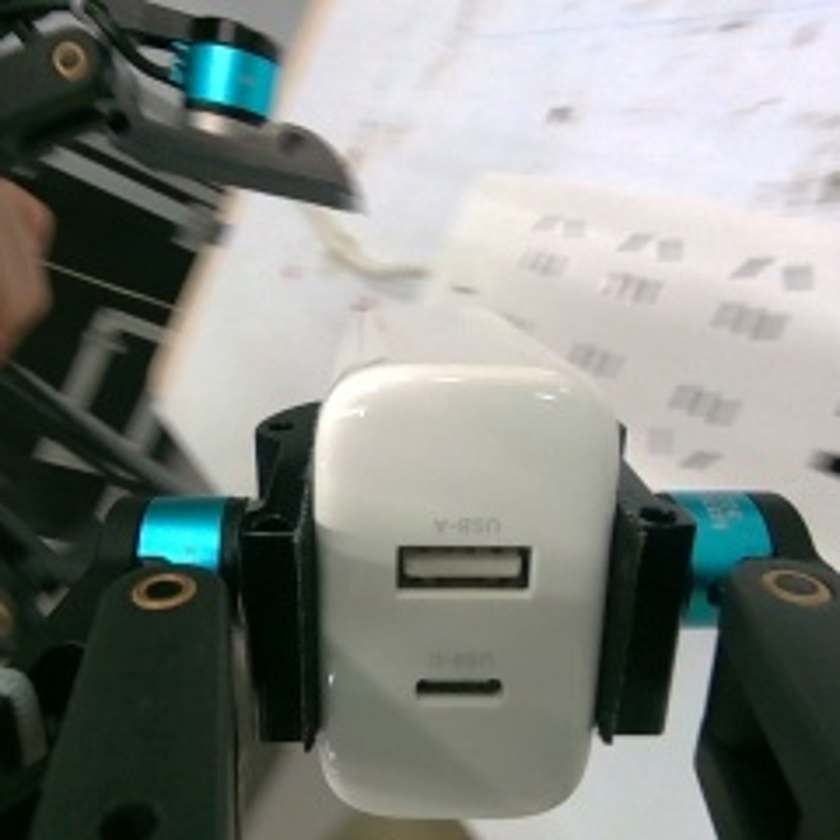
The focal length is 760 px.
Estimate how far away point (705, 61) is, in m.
0.276
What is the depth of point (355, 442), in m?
0.078
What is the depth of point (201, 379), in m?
0.538
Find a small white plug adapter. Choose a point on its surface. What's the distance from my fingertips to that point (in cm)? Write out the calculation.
Where the fingertips would meet: at (412, 463), depth ≈ 11.2 cm
Small white plug adapter: at (463, 449), depth ≈ 7.7 cm
Forward = object depth − fingertip depth = 7.7 − 11.2 = -3.5 cm
Right of the fingertips ≈ 0.2 cm
Down from the fingertips ≈ -0.3 cm
Total distance = √(forward² + right² + down²) = √((-3.5)² + 0.2² + (-0.3)²) = 3.5 cm
